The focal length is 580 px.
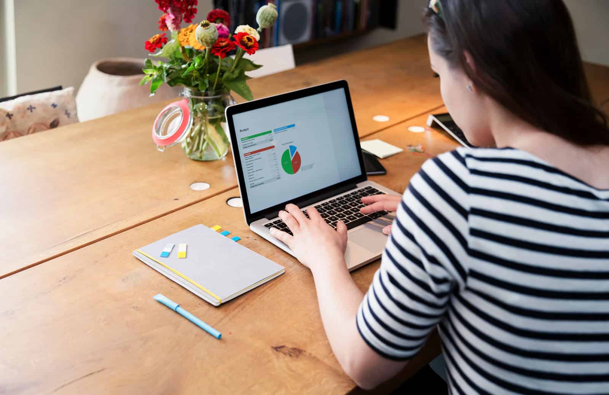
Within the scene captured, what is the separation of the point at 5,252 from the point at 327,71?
59.2 inches

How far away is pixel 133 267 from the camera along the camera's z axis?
1090 mm

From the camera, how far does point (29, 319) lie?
948mm

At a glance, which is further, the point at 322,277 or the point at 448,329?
the point at 322,277

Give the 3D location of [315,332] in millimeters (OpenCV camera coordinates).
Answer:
(18, 217, 929)

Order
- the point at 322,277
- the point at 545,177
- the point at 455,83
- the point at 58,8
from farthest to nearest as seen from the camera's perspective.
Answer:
the point at 58,8 → the point at 322,277 → the point at 455,83 → the point at 545,177

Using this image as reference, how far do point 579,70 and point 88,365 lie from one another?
31.6 inches

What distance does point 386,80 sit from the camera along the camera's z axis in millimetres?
2301

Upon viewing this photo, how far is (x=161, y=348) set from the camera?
34.8 inches

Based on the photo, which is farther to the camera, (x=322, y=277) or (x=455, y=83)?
(x=322, y=277)

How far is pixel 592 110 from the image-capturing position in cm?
76

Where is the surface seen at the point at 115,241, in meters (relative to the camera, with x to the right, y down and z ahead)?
(-0.39, 0.09, 1.18)

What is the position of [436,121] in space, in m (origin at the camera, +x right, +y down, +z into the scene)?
(0.42, -0.24, 1.85)

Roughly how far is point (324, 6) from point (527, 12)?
3.60 metres

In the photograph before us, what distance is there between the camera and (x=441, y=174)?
684 mm

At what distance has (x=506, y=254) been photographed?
2.16 ft

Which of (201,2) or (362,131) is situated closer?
(362,131)

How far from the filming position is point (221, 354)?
876 millimetres

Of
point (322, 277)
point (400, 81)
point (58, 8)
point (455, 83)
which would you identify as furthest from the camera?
point (58, 8)

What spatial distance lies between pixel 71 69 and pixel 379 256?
2.39 meters

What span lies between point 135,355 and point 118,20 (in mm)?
2576

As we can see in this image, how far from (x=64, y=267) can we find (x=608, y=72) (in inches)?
96.5

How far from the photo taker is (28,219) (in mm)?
1258
